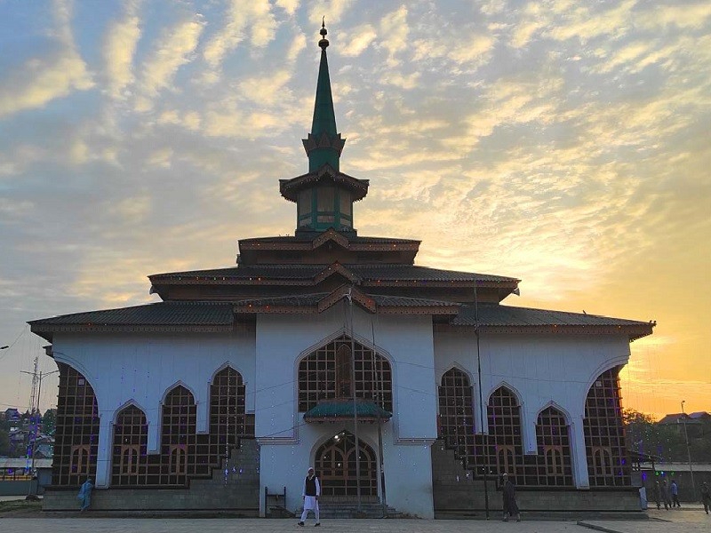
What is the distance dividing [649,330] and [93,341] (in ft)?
74.0

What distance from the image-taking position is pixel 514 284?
28750mm

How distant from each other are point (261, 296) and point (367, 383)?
7415 millimetres

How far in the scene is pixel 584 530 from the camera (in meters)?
17.5

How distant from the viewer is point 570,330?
26109 millimetres

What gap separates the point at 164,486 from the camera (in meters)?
24.2

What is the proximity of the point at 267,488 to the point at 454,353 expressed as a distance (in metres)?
9.17

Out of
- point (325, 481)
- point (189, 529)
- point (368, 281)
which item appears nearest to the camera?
point (189, 529)

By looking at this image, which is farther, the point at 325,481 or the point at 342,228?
the point at 342,228

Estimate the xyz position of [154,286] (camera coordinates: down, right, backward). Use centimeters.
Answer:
(89, -892, -2834)

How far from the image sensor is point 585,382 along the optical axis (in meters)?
26.2

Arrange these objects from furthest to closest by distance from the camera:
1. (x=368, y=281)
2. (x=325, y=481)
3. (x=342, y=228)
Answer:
(x=342, y=228), (x=368, y=281), (x=325, y=481)

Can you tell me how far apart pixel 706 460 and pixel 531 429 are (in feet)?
171

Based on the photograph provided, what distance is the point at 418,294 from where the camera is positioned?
1134 inches

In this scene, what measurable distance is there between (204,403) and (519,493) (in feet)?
41.8

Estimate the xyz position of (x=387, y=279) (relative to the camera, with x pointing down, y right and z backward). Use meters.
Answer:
(0.57, 1.43, -28.09)

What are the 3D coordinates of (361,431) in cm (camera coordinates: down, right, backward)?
(595, 21, -2309)

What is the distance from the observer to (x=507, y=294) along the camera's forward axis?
29688 mm

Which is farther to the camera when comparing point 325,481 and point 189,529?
point 325,481

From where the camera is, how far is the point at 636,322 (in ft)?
86.1

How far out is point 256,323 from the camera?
2466 centimetres

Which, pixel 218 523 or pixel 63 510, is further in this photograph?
pixel 63 510

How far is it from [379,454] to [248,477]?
16.9 feet
